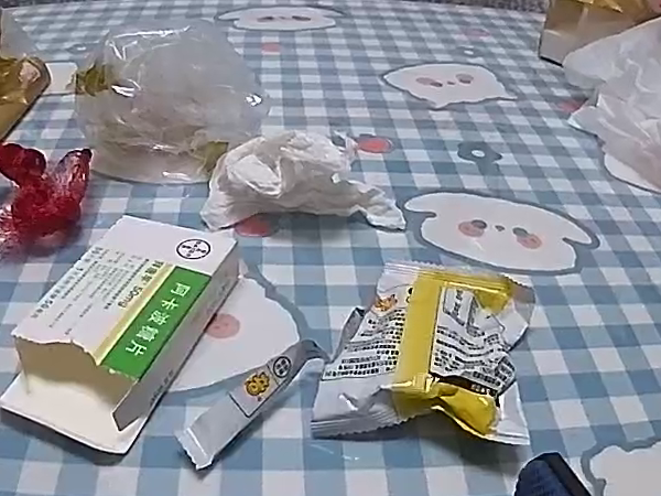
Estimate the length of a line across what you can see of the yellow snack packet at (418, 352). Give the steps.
Physical span ~ 6.8 cm
Opposite edges: (336, 349), (510, 356)
Span in pixels = sqrt((510 - 336)**2 + (356 - 349)**2) = 174 px
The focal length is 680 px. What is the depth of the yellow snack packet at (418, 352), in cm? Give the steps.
Depth = focal length * physical span / span in pixels = 680 * 6.8 / 174 = 26.6 cm
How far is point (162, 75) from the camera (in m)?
0.357
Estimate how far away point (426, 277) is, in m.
0.296
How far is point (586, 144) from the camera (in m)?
0.430
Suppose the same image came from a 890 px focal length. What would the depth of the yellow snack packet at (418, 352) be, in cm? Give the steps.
Depth = focal length * physical span / span in pixels = 890 * 6.8 / 174 = 34.8 cm
